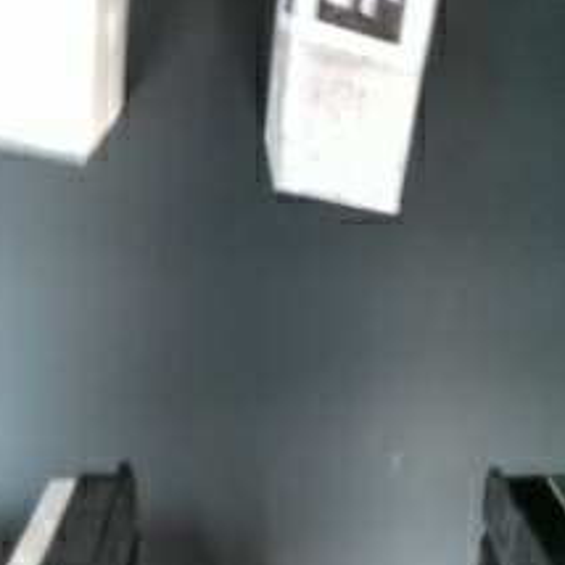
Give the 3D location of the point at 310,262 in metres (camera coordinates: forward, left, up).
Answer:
(0.135, -0.009, 0.004)

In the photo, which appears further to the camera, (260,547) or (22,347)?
(260,547)

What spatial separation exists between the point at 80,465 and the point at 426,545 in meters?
0.131

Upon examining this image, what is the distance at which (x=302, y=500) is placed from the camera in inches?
6.12

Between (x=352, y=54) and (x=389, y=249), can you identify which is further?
(x=389, y=249)

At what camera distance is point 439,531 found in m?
0.167

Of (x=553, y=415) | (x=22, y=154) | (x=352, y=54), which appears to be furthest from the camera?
(x=553, y=415)

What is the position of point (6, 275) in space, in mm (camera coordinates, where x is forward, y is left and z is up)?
(123, 81, 1)

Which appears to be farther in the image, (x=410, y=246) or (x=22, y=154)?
(x=410, y=246)

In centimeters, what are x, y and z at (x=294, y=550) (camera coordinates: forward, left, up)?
(16.0, -0.5, -5.8)

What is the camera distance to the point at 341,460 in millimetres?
154

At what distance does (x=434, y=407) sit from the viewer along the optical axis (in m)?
0.154

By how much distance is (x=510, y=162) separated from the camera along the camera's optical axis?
0.445 ft

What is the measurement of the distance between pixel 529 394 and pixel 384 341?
60 millimetres

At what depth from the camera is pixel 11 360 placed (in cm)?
12.9

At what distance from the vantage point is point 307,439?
0.150 metres

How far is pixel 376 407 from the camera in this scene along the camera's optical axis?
0.151 meters

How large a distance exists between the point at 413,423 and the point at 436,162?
55mm

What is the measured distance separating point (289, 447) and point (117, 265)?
0.068 metres

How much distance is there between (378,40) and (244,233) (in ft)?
0.180

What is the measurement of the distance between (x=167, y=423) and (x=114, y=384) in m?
0.019

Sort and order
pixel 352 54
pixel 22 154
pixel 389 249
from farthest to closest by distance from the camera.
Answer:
pixel 389 249
pixel 22 154
pixel 352 54

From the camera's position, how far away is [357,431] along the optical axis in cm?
15.2
